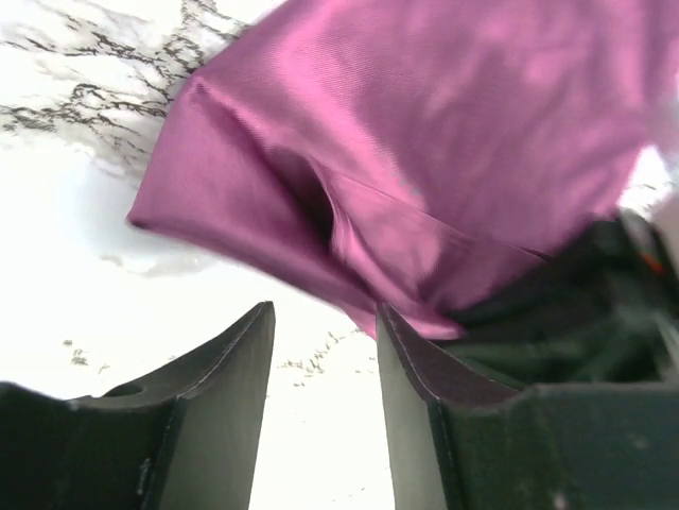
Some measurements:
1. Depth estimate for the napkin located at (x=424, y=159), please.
7.8 in.
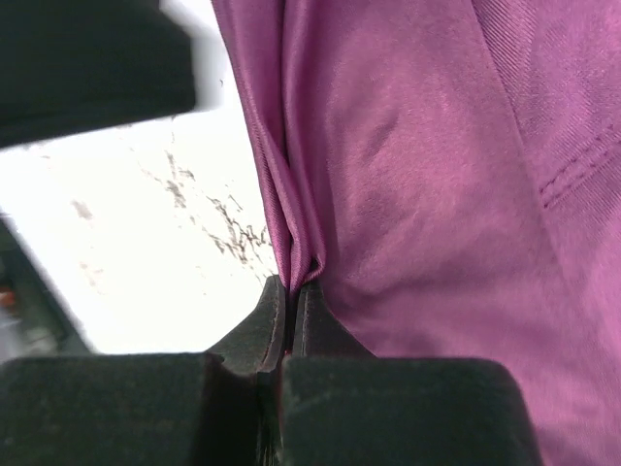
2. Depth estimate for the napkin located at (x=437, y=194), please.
4.5 in.
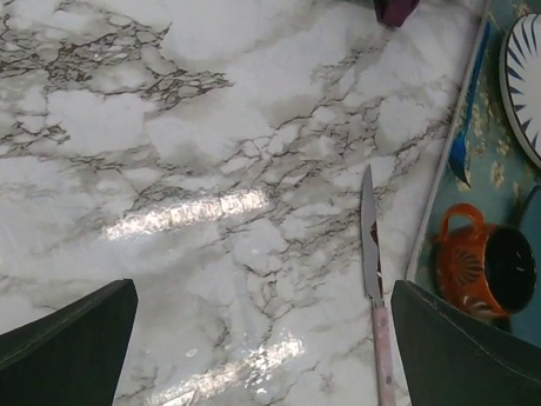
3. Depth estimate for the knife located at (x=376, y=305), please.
14.7 in.
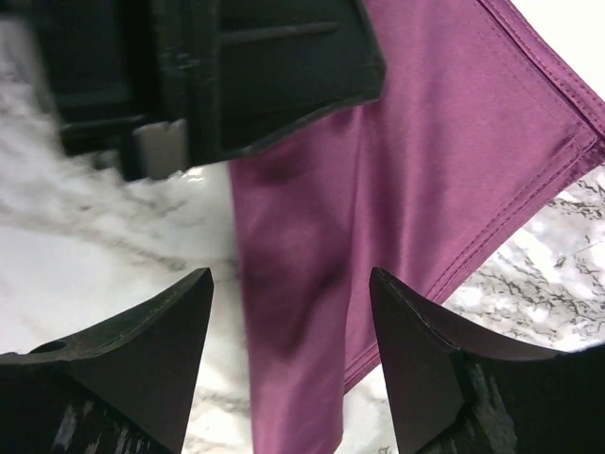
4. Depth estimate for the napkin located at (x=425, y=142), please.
6.1 in.
